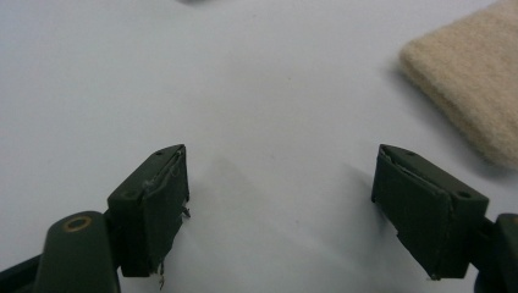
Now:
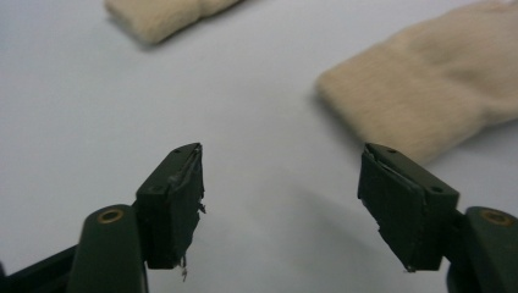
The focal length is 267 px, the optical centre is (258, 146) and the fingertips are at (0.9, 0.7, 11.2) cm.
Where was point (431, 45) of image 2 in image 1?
out of view
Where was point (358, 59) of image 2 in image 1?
[457, 27]
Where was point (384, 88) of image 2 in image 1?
[498, 63]
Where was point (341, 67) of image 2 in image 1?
[435, 36]
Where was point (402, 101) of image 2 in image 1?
out of view
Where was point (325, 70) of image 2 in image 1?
[413, 38]
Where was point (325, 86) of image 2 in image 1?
[416, 56]
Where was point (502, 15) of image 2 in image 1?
out of view
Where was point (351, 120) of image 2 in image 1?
[453, 98]
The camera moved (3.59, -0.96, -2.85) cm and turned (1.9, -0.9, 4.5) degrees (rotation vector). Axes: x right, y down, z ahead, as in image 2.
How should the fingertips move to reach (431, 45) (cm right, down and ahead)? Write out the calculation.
In image 1: out of view, so can't triangulate
Depth by eye ≈ 14.5 cm
Right of the camera = (x - centre x) × depth / focal length = (431 - 258) × 14.5 / 267 = 9.4 cm
Down from the camera = (y - centre y) × depth / focal length = (45 - 146) × 14.5 / 267 = -5.5 cm
From the fingertips = (right, down, depth) - fingertips = (9.4, -5.5, 14.5) - (0.9, 0.7, 11.2) = (8.5, -6.2, 3.3) cm
If I closed now, would that point be between the fingertips? no
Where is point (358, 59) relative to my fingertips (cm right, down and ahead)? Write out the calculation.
In image 1: (457, 27)
Lens distortion: small
Corrected for the turn = (457, 27) rotated by (-1.9, 0.9, -4.5) degrees = (451, 21)
Shift in x = 451 - 358 = 93 px
Pixels from centre = 451 - 258 = 193 px
Depth = (focal length × move right - pixels from centre × move ahead) / shift = (267 × 3.59 - 193 × (-2.85)) / 93 = (958.53 - (-550.05)) / 93 = 1508.58 / 93 = 16.2 cm
Right of the camera = (x - centre x) × depth / focal length = (358 - 258) × 16.2 / 267 = 6.1 cm
Down from the camera = (y - centre y) × depth / focal length = (59 - 146) × 16.2 / 267 = -5.3 cm
From the fingertips = (right, down, depth) - fingertips = (6.1, -5.3, 16.2) - (0.9, 0.7, 11.2) = (5.2, -6.0, 5.0) cm
If I closed now, would that point be between the fingertips? no
